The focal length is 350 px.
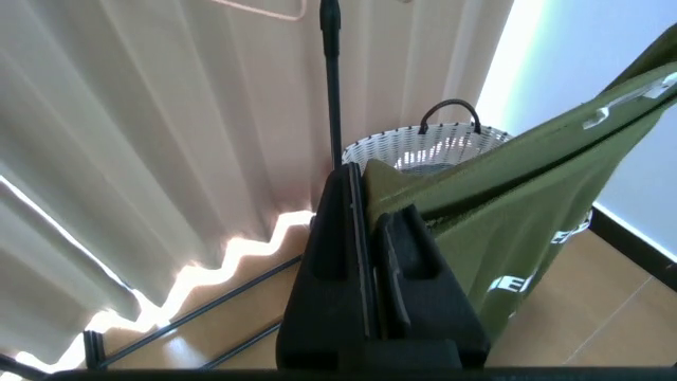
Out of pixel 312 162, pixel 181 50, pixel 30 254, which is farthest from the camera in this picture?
pixel 312 162

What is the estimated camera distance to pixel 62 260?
0.786 metres

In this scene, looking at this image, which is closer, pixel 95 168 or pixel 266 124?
pixel 95 168

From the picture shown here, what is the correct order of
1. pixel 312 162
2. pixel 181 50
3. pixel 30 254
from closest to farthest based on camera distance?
1. pixel 181 50
2. pixel 30 254
3. pixel 312 162

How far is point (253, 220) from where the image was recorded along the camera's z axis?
1.062 m

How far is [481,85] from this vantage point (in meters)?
1.314

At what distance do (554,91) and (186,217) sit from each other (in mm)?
1208

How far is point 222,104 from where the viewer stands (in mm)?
753

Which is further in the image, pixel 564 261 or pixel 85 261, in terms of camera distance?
pixel 564 261

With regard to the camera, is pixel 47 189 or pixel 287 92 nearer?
pixel 47 189

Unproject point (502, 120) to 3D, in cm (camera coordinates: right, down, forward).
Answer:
(67.7, -27.1, 136.2)

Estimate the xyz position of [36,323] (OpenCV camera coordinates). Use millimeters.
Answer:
(-743, 341, 872)

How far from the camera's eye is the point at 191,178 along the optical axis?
85.8 cm

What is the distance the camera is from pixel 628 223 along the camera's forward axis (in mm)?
1116

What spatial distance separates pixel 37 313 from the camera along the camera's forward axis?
2.836ft

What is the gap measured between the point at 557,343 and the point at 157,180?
113.0cm

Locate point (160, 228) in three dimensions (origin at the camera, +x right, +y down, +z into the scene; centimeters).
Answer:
(-44.5, 10.2, 89.9)

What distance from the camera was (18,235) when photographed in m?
0.703

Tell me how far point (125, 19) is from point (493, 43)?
110.3 cm

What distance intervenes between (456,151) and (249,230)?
2.152ft

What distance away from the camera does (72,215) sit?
72.4 centimetres

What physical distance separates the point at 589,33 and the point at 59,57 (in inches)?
49.77

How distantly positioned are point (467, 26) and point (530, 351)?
3.144ft
